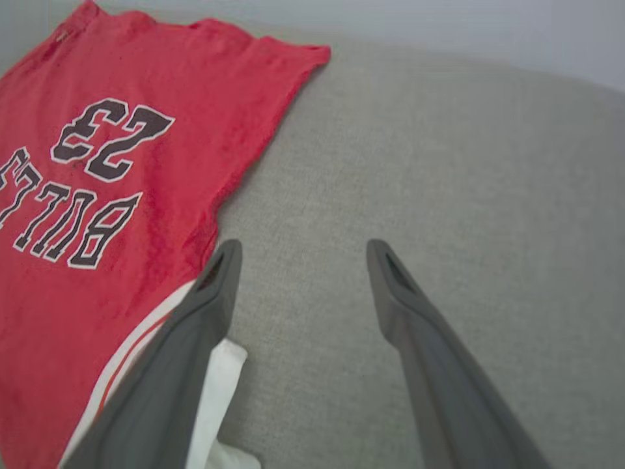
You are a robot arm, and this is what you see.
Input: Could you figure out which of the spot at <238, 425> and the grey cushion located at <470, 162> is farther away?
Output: The grey cushion located at <470, 162> is deeper.
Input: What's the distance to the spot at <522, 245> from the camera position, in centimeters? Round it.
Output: That's 23 cm.
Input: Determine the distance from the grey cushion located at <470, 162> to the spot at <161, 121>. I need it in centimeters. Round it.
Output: About 27 cm.
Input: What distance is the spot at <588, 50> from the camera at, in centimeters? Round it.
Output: 42 cm from the camera.
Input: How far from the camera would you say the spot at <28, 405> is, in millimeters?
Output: Depth: 194 mm.
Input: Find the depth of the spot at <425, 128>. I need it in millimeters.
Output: Estimated at 277 mm.
